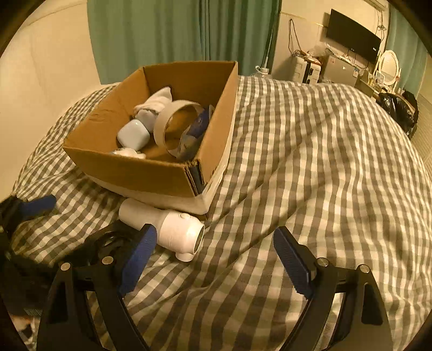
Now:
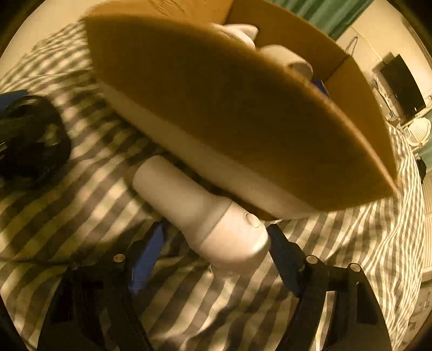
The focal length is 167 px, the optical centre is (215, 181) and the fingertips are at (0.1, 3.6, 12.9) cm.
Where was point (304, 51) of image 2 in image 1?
[207, 83]
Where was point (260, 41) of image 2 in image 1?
[175, 95]
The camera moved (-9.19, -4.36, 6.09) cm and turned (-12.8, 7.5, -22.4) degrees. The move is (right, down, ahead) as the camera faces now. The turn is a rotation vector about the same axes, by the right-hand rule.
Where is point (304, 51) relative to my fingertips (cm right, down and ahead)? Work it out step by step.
Match in image 1: (207, 83)
Lens distortion: too large to triangulate
Depth ≈ 14.8 cm
Right of the camera ≈ 11.9 cm
Down from the camera ≈ -17.3 cm
From the fingertips = (right, down, depth) - fingertips = (11.9, -17.3, 14.8) - (0.1, 3.6, 12.9) = (11.8, -20.9, 1.9) cm
Between the fingers? no
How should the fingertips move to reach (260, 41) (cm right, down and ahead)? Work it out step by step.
Match in image 1: (175, 95)
Lens distortion: too large to triangulate
Depth ≈ 17.0 cm
Right of the camera ≈ 6.5 cm
Down from the camera ≈ -20.0 cm
From the fingertips = (right, down, depth) - fingertips = (6.5, -20.0, 17.0) - (0.1, 3.6, 12.9) = (6.4, -23.6, 4.1) cm
Between the fingers? no
